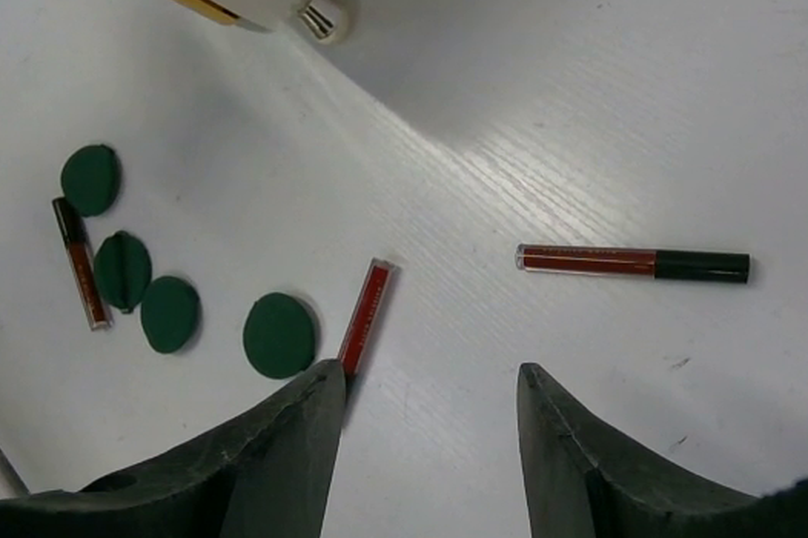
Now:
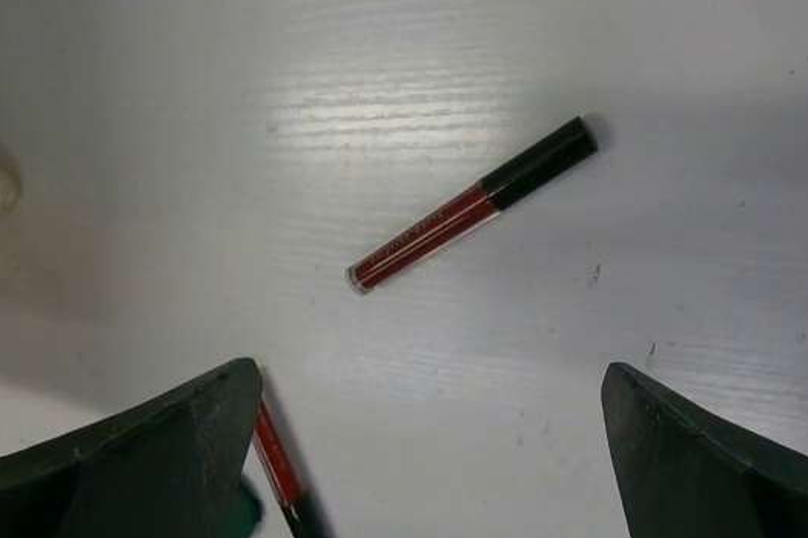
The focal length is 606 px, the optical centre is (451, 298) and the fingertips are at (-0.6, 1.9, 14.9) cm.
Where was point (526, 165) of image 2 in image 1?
[692, 260]
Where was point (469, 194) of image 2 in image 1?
[641, 253]
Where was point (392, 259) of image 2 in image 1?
[558, 259]
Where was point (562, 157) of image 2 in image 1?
[719, 272]
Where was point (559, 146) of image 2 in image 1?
[723, 264]
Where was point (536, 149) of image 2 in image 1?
[707, 256]
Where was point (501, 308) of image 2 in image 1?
[600, 341]
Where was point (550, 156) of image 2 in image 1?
[713, 266]
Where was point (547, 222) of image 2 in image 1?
[675, 307]
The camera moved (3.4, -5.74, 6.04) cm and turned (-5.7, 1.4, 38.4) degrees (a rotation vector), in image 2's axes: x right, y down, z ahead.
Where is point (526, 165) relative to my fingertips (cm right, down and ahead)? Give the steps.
Same point in image 1: (692, 260)
Lens distortion: small
Without the rotation = (692, 260) rotated by (5.7, -1.4, -38.4) degrees = (585, 64)
Shift in y = 64 - 165 = -101 px
Pixels from centre = 64 - 298 = -234 px
Depth = (focal length · move down - pixels from centre · move ahead) / shift = (606 · (-5.74) - (-234) · 6.04) / (-101) = (-3478.44 - (-1413.36)) / (-101) = -2065.08 / (-101) = 20.4 cm
Right of the camera = (x - centre x) · depth / focal length = (526 - 451) · 20.4 / 606 = 2.5 cm
Down from the camera = (y - centre y) · depth / focal length = (165 - 298) · 20.4 / 606 = -4.5 cm
Offset = (right, down, depth) - fingertips = (2.5, -4.5, 20.4) - (-0.6, 1.9, 14.9) = (3.1, -6.4, 5.5) cm
Between the fingers? no
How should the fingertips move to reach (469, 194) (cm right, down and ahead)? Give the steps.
Same point in image 1: (641, 253)
Lens distortion: small
Without the rotation = (641, 253) rotated by (5.7, -1.4, -38.4) degrees = (540, 91)
Shift in y = 91 - 194 = -103 px
Pixels from centre = 91 - 298 = -207 px
Depth = (focal length · move down - pixels from centre · move ahead) / shift = (606 · (-5.74) - (-207) · 6.04) / (-103) = (-3478.44 - (-1250.28)) / (-103) = -2228.16 / (-103) = 21.6 cm
Right of the camera = (x - centre x) · depth / focal length = (469 - 451) · 21.6 / 606 = 0.6 cm
Down from the camera = (y - centre y) · depth / focal length = (194 - 298) · 21.6 / 606 = -3.7 cm
Offset = (right, down, depth) - fingertips = (0.6, -3.7, 21.6) - (-0.6, 1.9, 14.9) = (1.2, -5.6, 6.7) cm
Between the fingers? no
